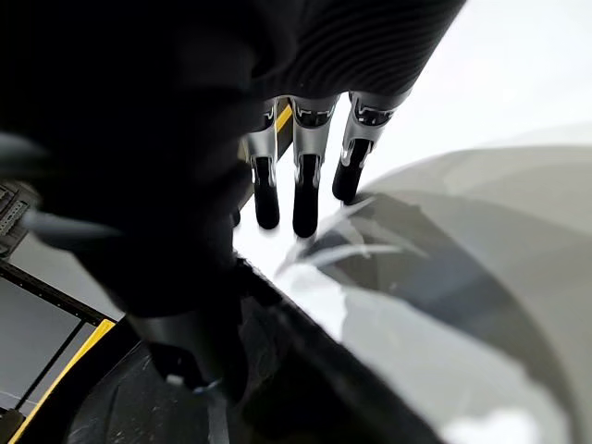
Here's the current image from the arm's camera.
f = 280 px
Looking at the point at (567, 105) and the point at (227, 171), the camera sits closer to the point at (227, 171).
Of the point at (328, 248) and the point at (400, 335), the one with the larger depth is the point at (328, 248).
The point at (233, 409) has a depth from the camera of 7.7 centimetres.
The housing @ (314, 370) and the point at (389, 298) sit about 2.9 centimetres from each other.
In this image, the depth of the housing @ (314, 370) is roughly 7.8 centimetres.
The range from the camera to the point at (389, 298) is 7.7 centimetres.
